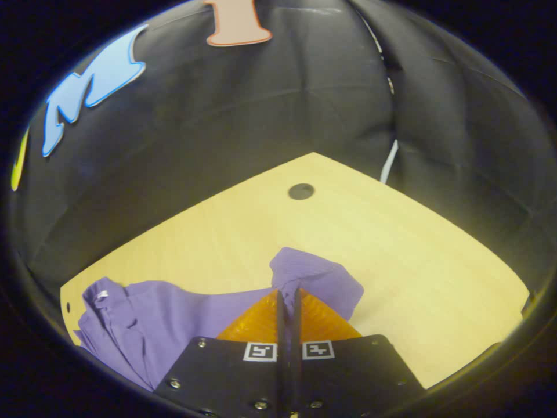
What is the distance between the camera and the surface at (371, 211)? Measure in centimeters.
24.4
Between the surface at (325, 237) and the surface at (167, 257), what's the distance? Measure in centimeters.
23.8
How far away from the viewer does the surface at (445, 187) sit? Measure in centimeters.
30.4
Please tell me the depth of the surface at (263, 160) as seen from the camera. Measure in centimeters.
45.3
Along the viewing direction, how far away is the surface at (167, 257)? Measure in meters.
0.243
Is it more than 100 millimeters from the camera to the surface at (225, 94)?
Yes.
